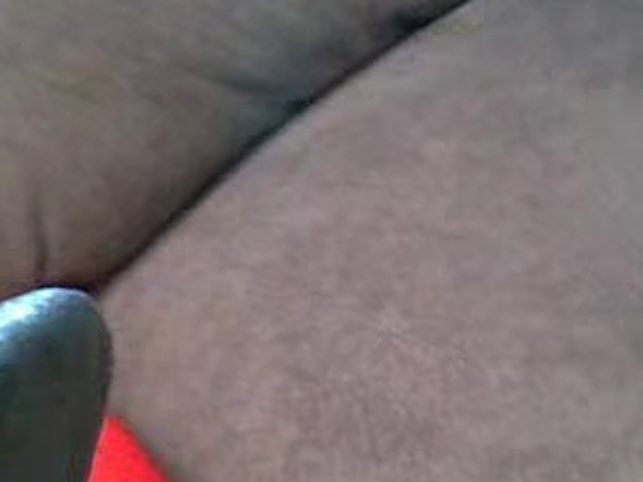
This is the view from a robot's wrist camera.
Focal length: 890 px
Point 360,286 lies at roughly 0.30 m from the camera.
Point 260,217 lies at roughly 0.35 m from the camera.
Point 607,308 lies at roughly 0.26 m from the camera.
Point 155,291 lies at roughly 0.34 m from the camera.
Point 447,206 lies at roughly 0.32 m from the camera.
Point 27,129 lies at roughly 0.33 m from the camera.
